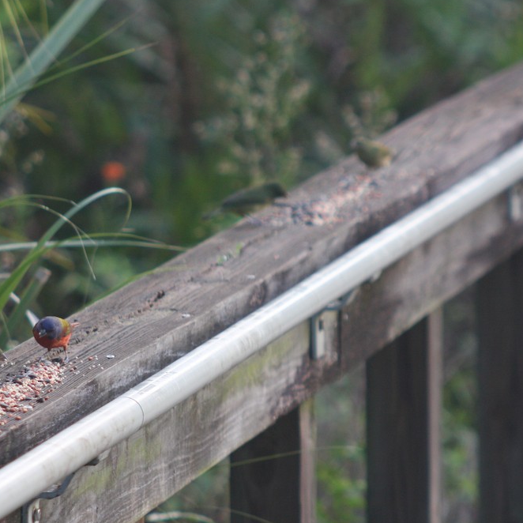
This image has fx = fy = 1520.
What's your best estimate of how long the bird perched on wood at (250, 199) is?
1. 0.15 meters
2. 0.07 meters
1. 0.15 meters

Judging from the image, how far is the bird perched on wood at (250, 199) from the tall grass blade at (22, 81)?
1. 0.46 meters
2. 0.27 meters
1. 0.46 meters

